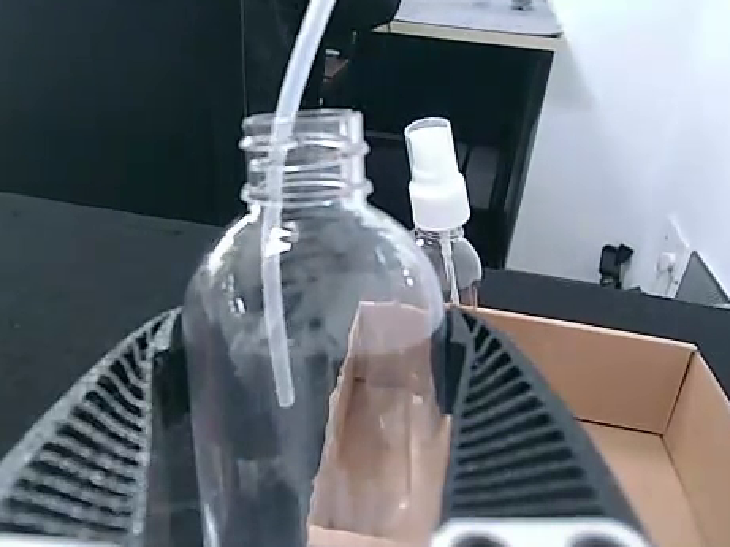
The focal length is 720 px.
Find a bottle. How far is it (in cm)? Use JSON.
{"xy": [437, 189], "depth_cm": 29.2}
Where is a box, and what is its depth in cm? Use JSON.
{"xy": [656, 411], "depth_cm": 34.2}
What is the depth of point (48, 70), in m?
0.754
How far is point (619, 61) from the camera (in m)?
1.583
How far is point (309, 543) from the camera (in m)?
0.120
